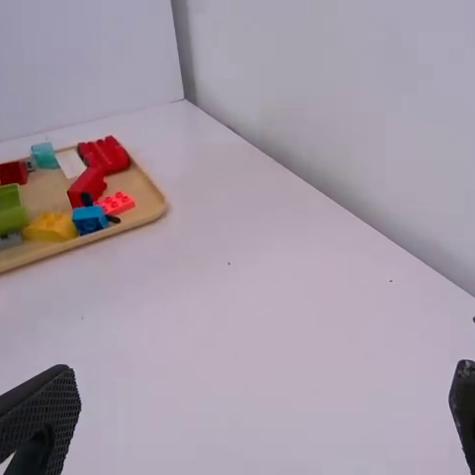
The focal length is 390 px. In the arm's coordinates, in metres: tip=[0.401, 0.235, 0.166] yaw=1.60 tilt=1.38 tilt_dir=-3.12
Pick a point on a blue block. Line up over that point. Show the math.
Blue block: pixel (88, 219)
Spot straight below the gripper: below the picture
Error right in the picture: about -0.203 m
Error up in the picture: about 0.322 m
Picture right, in the arm's axes = (cos(yaw), sin(yaw)) = (cos(1.60), sin(1.60)) = (-0.029, 1.000)
Picture up, in the arm's axes = (-sin(yaw), cos(yaw)) = (-1.000, -0.029)
Move = error right * picture right + error up * picture up = -0.203 * (-0.029, 1.000) + 0.322 * (-1.000, -0.029) = (-0.316, -0.212) m
Goal = tip + move = (0.401, 0.235) + (-0.316, -0.212) = (0.085, 0.023) m
Length of the move = sqrt((-0.316)^2 + (-0.212)^2) = 0.381 m
Already lined up (within 0.02 m)? 0.381 >= 0.02, so no
